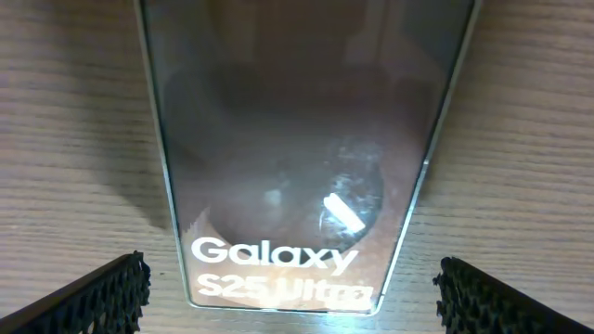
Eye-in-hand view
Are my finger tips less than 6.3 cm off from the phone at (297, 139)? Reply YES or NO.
YES
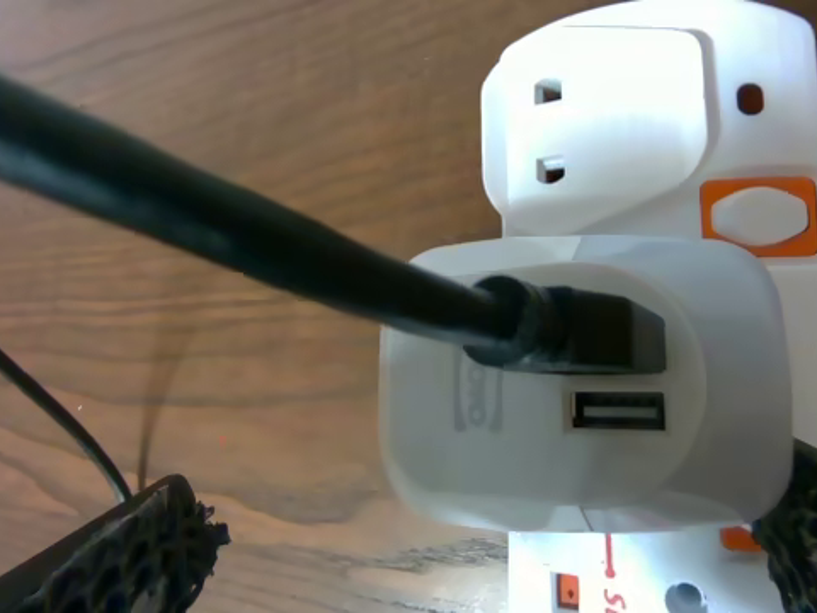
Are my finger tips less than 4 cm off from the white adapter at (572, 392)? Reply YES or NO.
YES
